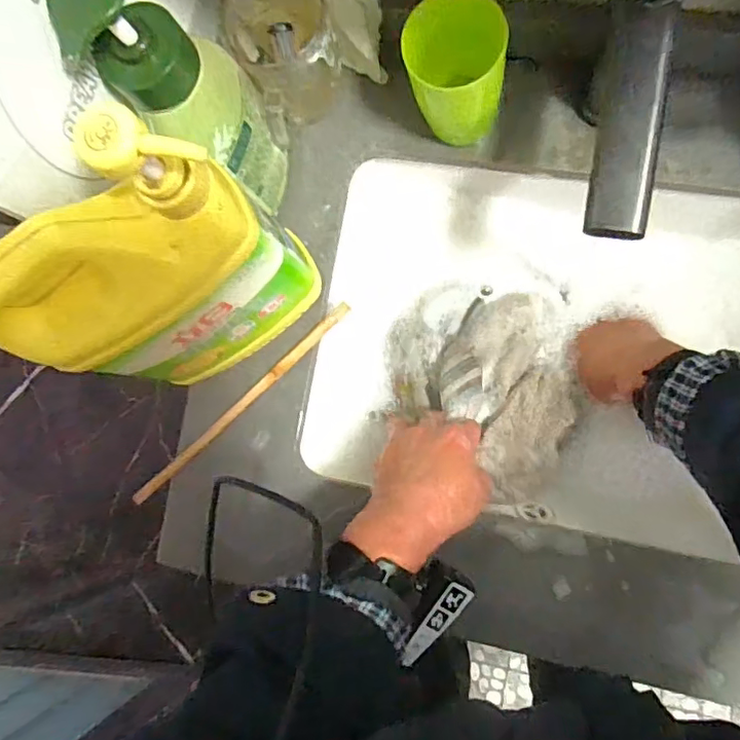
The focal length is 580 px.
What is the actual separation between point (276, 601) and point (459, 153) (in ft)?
1.210

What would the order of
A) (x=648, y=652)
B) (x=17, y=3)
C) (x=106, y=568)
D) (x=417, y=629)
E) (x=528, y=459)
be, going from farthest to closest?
1. (x=106, y=568)
2. (x=528, y=459)
3. (x=648, y=652)
4. (x=417, y=629)
5. (x=17, y=3)

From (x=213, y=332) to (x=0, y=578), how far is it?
4.262 feet

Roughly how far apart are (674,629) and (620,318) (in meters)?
0.257

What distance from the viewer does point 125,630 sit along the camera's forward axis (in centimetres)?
128.1

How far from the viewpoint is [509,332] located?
0.516 m

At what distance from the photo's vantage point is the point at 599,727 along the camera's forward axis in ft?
0.791

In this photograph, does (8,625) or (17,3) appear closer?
(17,3)

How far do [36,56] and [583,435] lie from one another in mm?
462

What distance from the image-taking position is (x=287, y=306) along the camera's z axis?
43.4 centimetres

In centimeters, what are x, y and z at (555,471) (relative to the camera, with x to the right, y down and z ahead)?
(15.9, 8.6, 48.6)

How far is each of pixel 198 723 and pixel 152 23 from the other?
37.3 cm

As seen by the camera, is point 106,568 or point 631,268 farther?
point 106,568

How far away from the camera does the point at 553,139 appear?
45.9 centimetres

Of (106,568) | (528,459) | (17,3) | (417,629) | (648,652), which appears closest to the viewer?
(17,3)

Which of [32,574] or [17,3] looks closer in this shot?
[17,3]

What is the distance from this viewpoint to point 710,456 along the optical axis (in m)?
0.346

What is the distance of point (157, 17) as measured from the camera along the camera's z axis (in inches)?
13.04

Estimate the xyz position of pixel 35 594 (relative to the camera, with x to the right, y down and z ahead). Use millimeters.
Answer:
(-737, 497, 1311)

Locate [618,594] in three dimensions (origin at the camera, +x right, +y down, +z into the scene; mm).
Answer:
(183, 165, 415)

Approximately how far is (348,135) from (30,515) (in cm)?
123.3

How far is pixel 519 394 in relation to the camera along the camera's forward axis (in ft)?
1.611

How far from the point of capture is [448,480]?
0.371 meters
